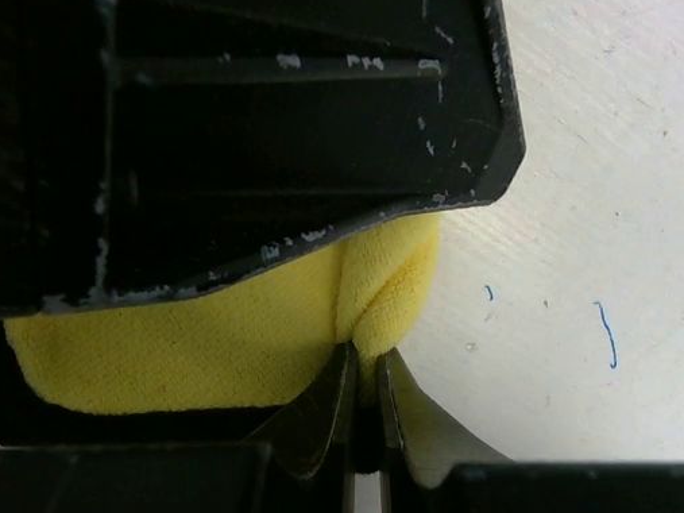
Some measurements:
- If the camera were rotated 180 degrees about its viewing axis, would the blue fleck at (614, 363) appear to the left of the gripper?
- yes
- Would a sideways shift to the camera's right take the gripper away from or toward the blue fleck?
- toward
